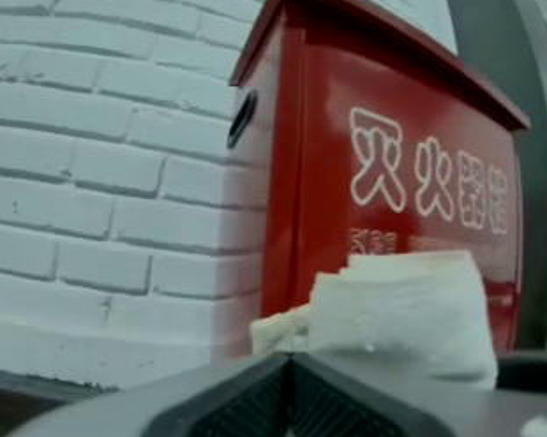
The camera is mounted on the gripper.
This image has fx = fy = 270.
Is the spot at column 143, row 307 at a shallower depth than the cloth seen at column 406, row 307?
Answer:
No
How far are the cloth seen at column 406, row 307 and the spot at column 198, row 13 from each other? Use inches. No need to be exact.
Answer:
19 inches
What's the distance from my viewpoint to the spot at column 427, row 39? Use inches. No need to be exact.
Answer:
7 inches
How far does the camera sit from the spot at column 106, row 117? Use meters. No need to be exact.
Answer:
0.31 meters
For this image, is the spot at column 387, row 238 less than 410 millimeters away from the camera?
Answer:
Yes
